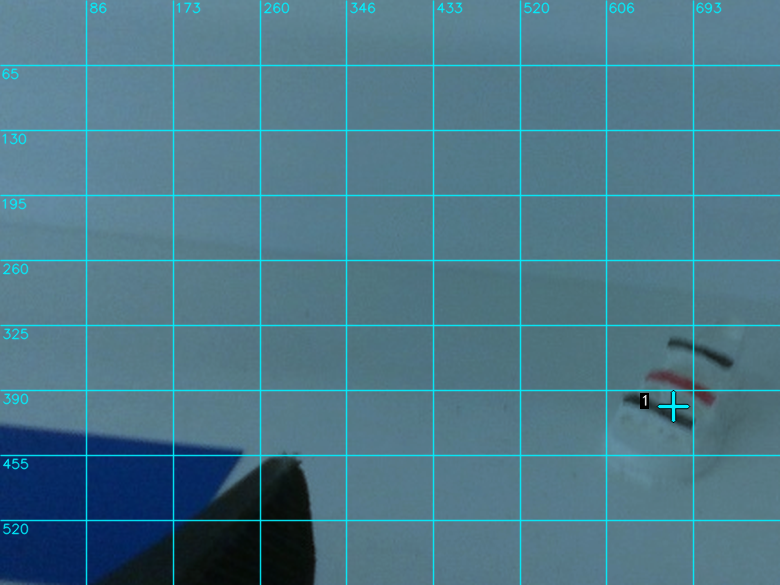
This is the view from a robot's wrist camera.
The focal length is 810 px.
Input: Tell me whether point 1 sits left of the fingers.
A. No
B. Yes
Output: A
